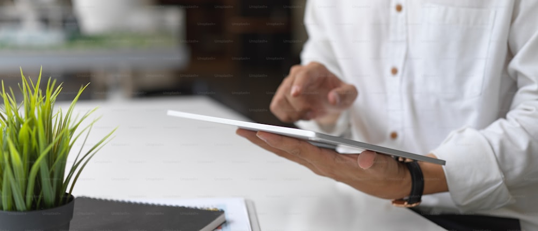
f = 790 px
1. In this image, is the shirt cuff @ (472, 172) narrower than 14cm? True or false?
True.
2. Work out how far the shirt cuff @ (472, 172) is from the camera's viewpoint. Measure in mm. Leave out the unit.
904
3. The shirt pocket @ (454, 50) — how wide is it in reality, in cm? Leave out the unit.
12.0
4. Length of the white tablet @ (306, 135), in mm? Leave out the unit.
252
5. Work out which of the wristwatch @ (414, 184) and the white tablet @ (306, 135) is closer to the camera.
white tablet
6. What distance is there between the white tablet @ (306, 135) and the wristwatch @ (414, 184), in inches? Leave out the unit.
8.9
